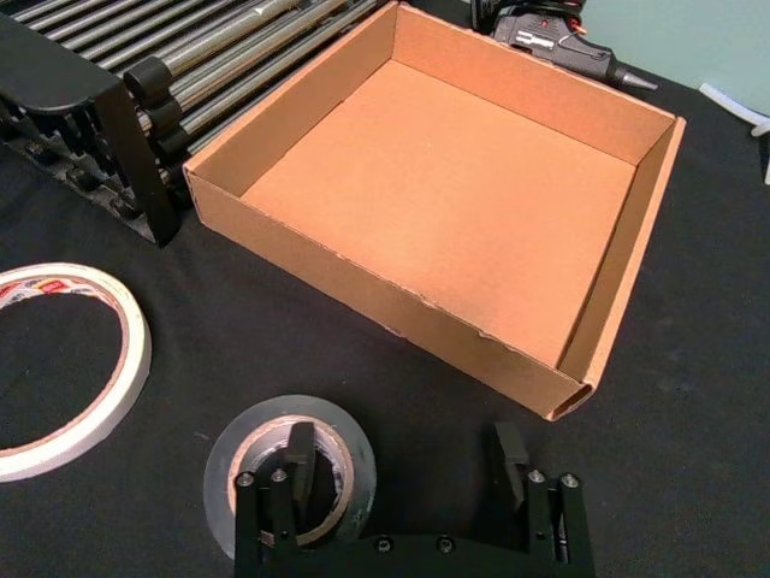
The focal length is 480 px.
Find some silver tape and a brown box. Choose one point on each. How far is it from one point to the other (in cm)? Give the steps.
Silver tape: at (355, 436), depth ≈ 18.2 cm
Brown box: at (440, 194), depth ≈ 27.5 cm
Difference in the image plane ≈ 12.1 cm
Depth difference = 27.5 − 18.2 = 9.3 cm
Total distance = √(difference in the image plane² + depth difference²) = √(12.1² + 9.3²) = 15.3 cm
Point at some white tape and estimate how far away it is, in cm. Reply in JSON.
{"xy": [73, 361], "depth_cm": 20.0}
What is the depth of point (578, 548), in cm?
13.9
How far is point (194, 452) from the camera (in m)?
0.186
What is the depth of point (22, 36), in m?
0.176
